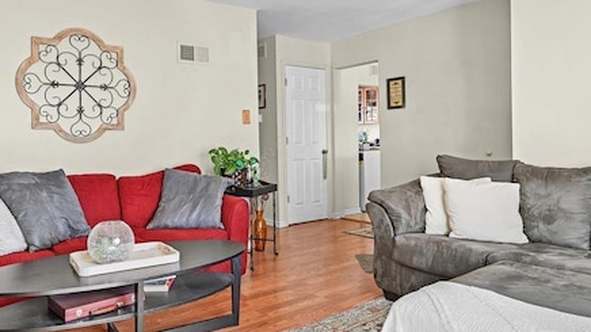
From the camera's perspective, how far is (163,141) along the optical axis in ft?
13.1

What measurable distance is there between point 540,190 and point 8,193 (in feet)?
10.6

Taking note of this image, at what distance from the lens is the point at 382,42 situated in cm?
541

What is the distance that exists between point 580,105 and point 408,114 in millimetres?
2180

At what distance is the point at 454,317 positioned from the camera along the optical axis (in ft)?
4.75

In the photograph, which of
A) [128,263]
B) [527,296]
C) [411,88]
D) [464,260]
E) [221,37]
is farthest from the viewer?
[411,88]

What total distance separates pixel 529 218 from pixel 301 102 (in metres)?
3.40

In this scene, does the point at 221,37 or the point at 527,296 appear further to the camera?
the point at 221,37

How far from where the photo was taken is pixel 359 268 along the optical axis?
3.80 m

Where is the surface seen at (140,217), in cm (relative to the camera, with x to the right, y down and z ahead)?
(-117, 39, 336)

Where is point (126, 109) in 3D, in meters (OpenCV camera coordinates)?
(-1.43, -0.48, 3.73)

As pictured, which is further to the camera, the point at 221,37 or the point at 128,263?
the point at 221,37

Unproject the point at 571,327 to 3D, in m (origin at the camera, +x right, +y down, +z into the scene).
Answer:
(0.75, 0.44, 1.35)

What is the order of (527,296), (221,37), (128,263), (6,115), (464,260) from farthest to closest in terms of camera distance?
(221,37), (6,115), (464,260), (128,263), (527,296)

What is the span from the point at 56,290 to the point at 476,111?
4.10 meters

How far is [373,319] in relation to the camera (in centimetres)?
273

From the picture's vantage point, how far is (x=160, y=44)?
12.9 feet

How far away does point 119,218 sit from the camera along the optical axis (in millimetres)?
3306

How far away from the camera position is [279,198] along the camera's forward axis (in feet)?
18.3

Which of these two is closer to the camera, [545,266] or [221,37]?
[545,266]

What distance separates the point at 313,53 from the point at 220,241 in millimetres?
3758

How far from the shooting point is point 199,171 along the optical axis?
12.9ft

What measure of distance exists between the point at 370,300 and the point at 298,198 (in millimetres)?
2828
